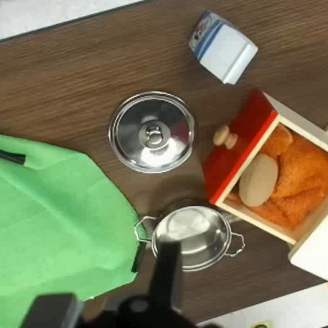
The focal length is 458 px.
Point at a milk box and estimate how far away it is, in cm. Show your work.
Location: (222, 50)
Opposite edges: (204, 67), (235, 28)
Size in pixels = sqrt((235 - 204)**2 + (67 - 28)**2) = 50 px
Physical size ~ 4.3 cm
Distance = focal length * physical size / size in pixels = 458 * 4.3 / 50 = 39.4 cm
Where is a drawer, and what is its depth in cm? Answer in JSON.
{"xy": [224, 168], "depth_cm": 47.3}
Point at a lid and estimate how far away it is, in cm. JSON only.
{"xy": [152, 133], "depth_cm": 50.4}
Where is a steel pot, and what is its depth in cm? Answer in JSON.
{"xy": [190, 231], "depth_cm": 58.5}
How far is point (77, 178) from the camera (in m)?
0.511
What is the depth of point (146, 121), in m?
0.496
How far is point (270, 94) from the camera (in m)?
0.511
